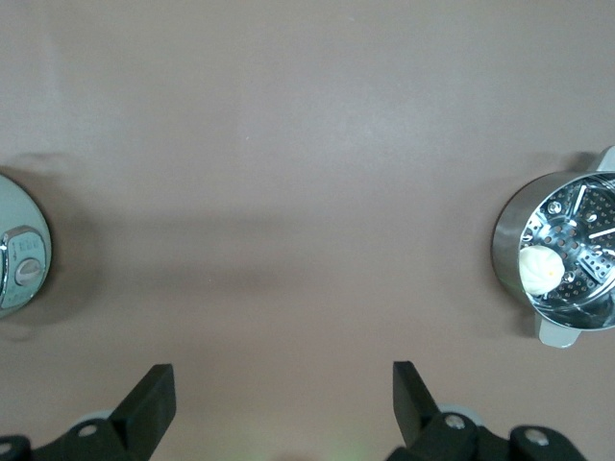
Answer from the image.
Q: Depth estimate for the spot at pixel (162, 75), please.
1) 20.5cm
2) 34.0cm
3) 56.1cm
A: 3
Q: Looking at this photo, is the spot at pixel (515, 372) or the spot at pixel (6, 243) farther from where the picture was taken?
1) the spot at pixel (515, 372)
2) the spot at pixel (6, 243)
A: 1
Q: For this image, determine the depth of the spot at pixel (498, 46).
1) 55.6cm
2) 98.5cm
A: 1
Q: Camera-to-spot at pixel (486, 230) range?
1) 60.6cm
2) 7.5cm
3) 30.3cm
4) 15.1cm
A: 1
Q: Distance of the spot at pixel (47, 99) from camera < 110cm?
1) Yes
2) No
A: 1
